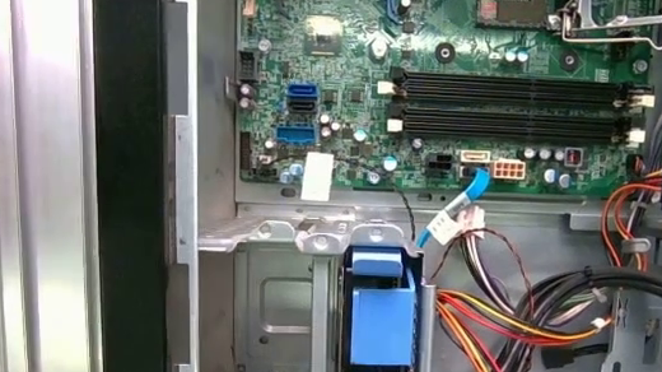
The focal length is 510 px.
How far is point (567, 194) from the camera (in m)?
0.314
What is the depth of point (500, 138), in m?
0.302
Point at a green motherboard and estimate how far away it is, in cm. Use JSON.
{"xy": [401, 52], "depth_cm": 29.6}
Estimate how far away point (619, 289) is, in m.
0.274
